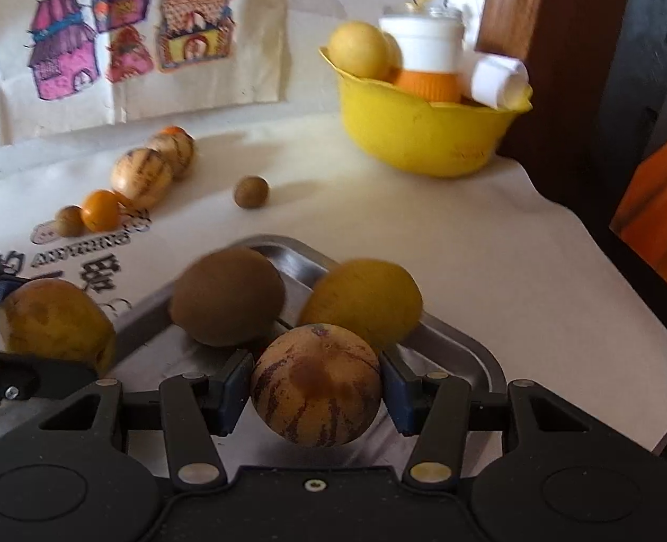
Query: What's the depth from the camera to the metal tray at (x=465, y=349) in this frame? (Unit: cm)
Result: 21.4 cm.
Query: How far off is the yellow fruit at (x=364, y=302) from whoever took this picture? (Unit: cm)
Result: 19.3 cm.
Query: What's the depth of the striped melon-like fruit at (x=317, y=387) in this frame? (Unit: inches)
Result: 4.7 in.
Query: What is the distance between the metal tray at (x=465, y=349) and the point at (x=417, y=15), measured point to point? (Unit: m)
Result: 0.281 m.
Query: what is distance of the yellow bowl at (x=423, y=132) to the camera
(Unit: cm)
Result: 31.9 cm.
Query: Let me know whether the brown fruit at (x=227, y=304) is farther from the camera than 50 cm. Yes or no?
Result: No.
